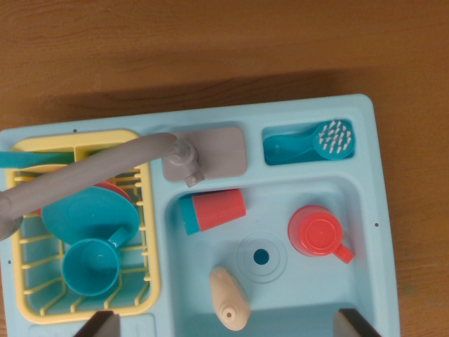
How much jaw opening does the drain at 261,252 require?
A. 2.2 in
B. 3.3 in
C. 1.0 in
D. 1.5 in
A.
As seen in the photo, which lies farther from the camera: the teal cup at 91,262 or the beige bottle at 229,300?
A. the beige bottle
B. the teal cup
B.
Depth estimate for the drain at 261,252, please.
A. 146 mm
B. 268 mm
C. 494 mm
C.
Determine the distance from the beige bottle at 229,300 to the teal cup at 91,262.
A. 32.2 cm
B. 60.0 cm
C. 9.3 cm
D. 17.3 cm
D.
